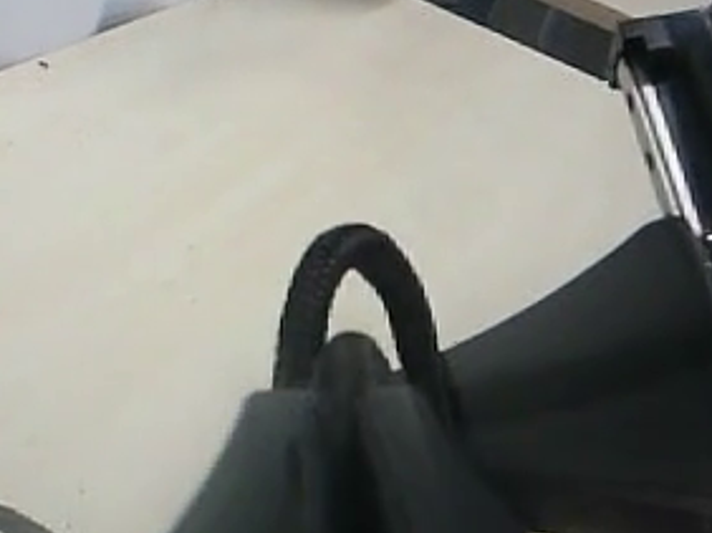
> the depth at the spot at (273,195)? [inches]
about 25.7 in
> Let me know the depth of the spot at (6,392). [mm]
about 457 mm
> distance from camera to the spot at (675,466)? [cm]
about 21.5 cm
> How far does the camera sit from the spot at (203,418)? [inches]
about 19.0 in
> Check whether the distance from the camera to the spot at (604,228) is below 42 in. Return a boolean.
true
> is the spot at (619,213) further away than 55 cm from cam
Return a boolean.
true
